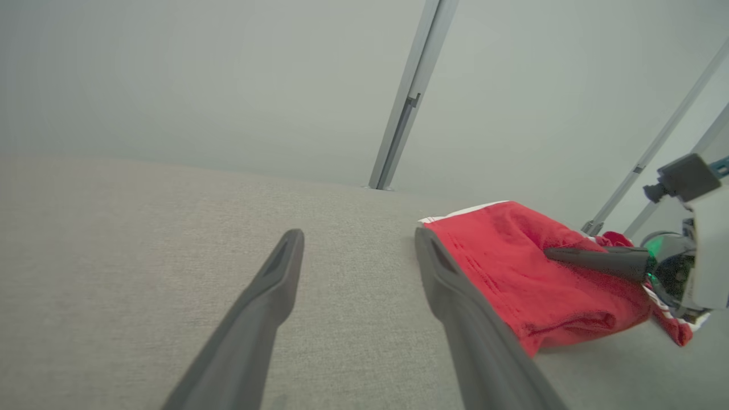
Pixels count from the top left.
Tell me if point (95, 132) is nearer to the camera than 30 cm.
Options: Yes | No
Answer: No
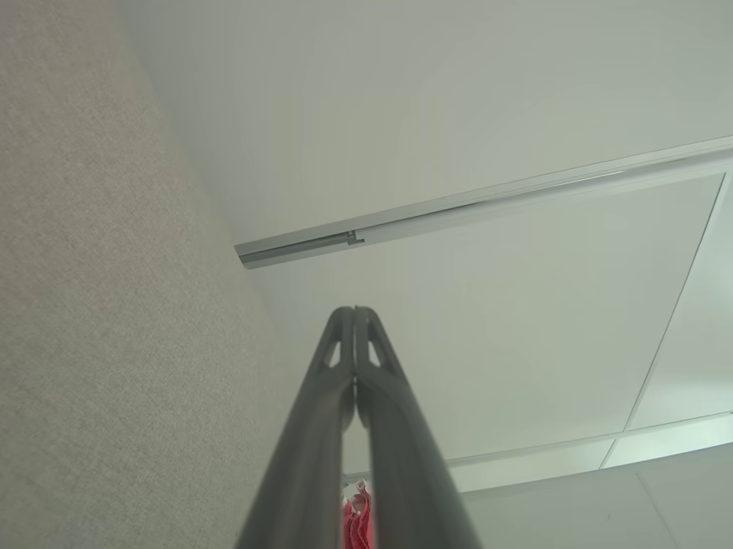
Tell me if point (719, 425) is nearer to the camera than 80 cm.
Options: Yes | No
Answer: No
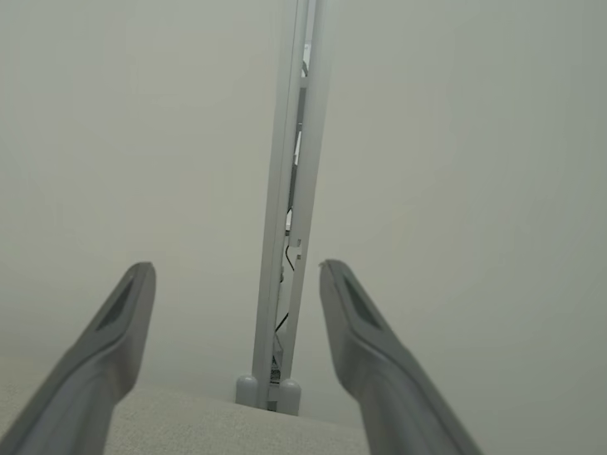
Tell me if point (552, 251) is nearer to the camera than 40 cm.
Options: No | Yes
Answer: No
